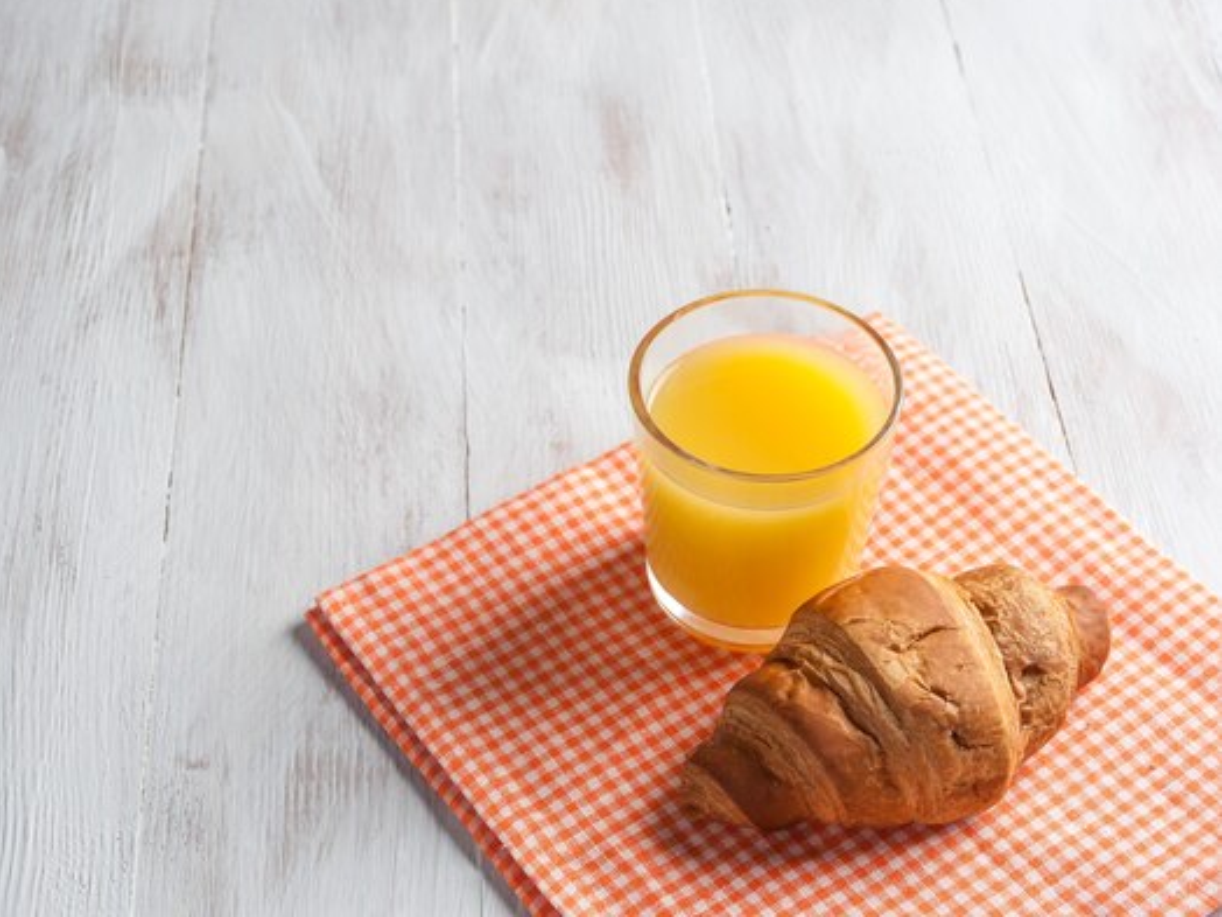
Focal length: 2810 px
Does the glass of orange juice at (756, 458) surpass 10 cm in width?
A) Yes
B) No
B
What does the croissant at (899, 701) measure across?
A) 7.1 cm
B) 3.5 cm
A
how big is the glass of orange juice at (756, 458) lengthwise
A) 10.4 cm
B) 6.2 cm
A
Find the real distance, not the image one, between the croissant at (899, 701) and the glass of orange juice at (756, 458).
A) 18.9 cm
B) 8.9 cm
B
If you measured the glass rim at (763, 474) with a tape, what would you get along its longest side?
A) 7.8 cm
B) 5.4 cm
A
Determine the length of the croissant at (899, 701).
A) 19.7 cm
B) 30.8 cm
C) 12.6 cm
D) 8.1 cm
C
